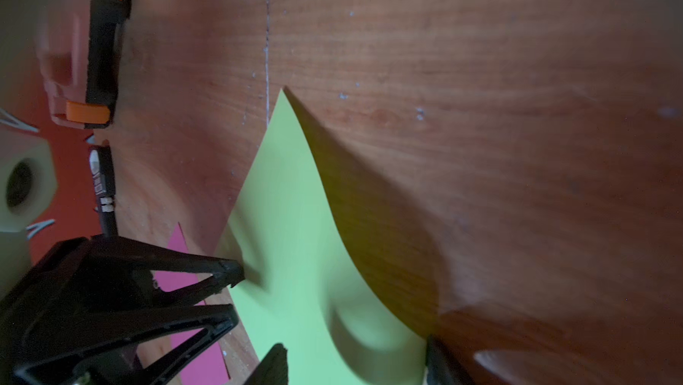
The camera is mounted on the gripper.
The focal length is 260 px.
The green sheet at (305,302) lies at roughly 0.14 metres from the camera.
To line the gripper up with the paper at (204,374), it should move 0.16 metres to the left and 0.17 metres down.
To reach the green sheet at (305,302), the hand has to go left.
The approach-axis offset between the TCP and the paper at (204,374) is 0.10 metres.
